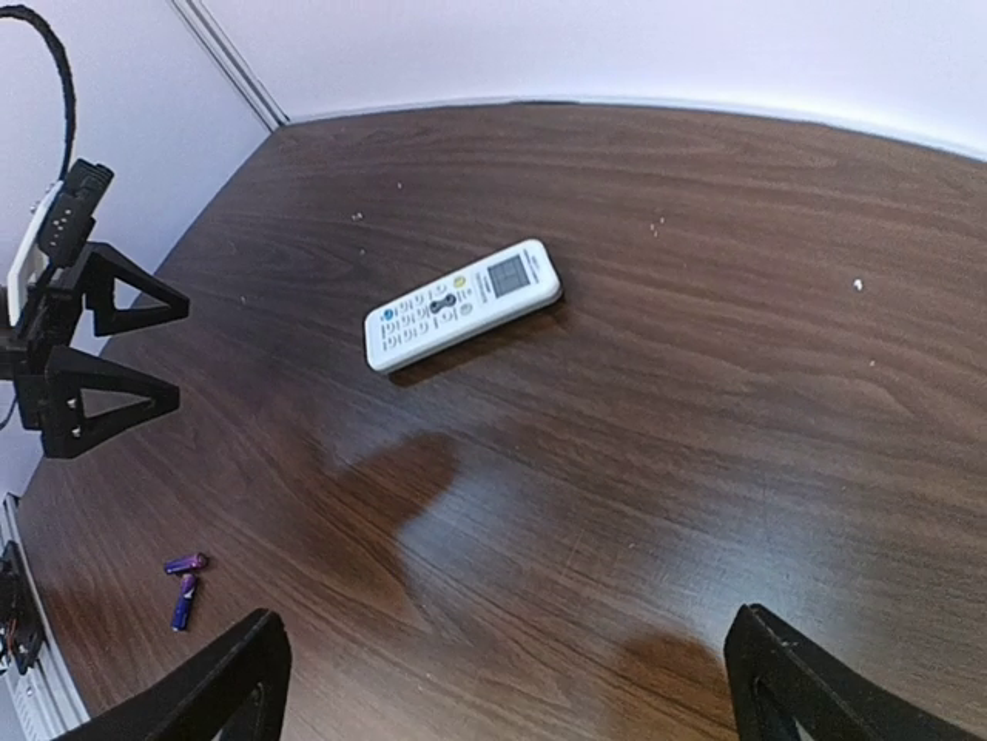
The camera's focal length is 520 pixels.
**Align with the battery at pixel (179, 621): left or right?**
Left

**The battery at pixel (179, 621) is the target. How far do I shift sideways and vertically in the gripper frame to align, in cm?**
Left by 23.0 centimeters, down by 19.6 centimeters

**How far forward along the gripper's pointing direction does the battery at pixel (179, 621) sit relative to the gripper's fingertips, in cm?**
13.3 centimeters

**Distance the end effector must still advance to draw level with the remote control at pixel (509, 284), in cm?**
25.0 centimeters

